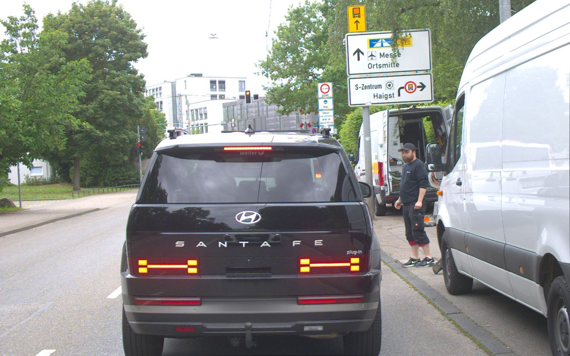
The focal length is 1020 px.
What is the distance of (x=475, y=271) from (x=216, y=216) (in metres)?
3.99

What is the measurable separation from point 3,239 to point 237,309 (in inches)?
733

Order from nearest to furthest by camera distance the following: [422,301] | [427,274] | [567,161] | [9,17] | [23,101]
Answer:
1. [567,161]
2. [422,301]
3. [427,274]
4. [23,101]
5. [9,17]

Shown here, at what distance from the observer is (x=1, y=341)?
8.58 metres

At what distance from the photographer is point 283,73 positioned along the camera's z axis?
64.3 metres

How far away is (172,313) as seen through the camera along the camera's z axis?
21.8 feet

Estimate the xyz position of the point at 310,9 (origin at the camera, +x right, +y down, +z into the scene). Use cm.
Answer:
(175, -1024, 6372)

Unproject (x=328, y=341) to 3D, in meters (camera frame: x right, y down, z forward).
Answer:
(0.30, 1.11, 6.81)

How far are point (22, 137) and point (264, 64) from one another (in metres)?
29.3

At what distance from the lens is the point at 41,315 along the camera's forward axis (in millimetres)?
10006

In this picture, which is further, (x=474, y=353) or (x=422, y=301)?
(x=422, y=301)

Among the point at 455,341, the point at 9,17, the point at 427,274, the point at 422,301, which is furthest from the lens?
the point at 9,17

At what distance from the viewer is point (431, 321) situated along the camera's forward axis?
955cm

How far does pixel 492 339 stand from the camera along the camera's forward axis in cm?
846

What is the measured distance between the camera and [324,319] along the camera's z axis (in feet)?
21.8

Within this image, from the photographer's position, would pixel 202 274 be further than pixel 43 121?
No

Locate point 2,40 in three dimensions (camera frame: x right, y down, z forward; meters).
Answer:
(-9.42, -4.46, 34.12)

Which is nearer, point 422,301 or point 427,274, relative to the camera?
point 422,301

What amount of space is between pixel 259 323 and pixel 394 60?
17.9 meters

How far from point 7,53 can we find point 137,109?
27335mm

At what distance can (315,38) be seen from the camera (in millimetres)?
64377

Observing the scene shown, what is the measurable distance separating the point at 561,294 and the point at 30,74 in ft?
104

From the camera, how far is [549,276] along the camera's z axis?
682 centimetres
